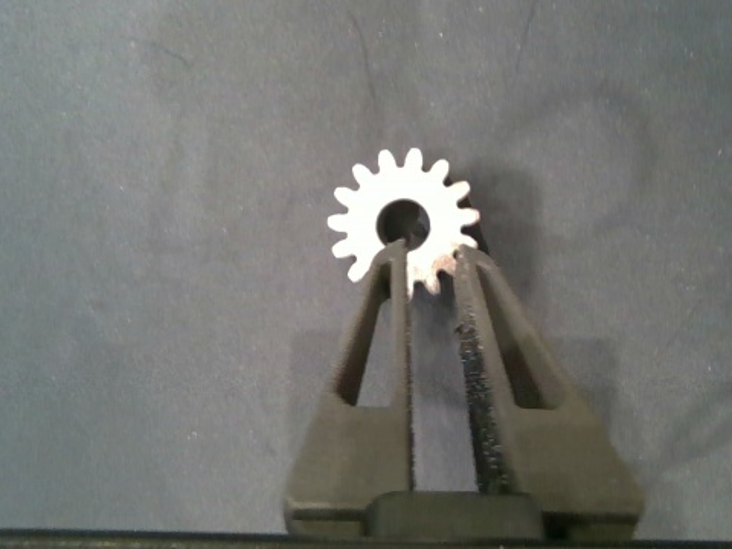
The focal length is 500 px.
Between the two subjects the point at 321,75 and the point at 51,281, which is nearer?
the point at 321,75

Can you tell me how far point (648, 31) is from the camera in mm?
148

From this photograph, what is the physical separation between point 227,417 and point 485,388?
0.125 m

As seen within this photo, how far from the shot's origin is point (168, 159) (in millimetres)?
172

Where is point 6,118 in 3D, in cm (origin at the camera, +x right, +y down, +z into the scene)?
(-12.5, -5.5, 17.7)

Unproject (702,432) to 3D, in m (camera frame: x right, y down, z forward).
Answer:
(0.115, 0.054, 0.163)

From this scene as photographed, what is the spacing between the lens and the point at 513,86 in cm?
15.5

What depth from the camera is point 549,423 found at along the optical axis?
0.074m

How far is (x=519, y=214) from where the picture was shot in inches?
6.32

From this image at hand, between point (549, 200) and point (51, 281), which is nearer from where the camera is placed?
point (549, 200)

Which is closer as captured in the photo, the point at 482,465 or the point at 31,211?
the point at 482,465

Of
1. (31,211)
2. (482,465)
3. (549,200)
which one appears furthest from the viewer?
(31,211)

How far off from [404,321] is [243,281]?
9.4cm

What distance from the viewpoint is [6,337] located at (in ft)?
0.617

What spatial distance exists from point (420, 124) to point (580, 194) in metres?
0.057

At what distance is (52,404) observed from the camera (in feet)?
0.621

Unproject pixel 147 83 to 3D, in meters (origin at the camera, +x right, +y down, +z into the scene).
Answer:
(-0.074, -0.065, 0.170)

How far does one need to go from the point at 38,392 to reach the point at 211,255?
3.42 inches

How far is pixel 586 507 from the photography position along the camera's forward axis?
6.4 centimetres

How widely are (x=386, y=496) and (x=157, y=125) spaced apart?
15.3 centimetres

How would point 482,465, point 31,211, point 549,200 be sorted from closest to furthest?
point 482,465, point 549,200, point 31,211

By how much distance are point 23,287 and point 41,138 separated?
5.4cm

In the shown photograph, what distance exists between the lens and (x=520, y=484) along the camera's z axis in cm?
6.7
